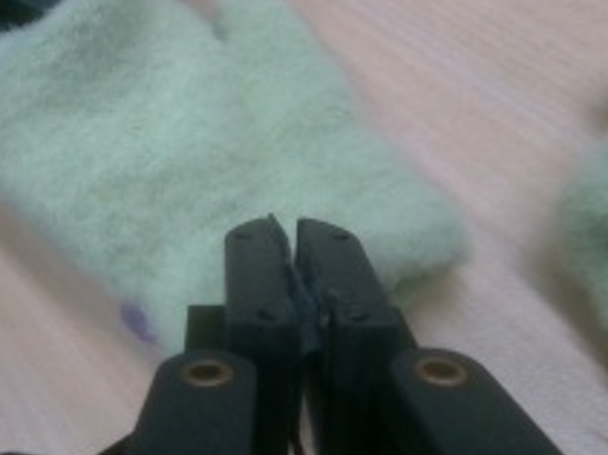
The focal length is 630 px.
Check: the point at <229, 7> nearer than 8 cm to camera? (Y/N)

N

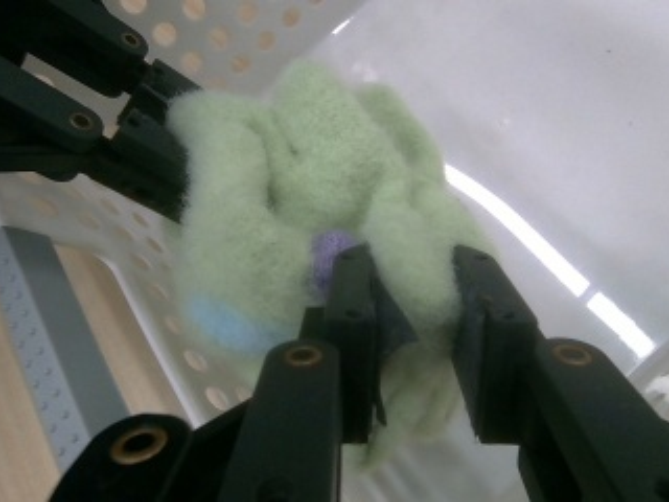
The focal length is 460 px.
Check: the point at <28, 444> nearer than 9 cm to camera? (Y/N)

N

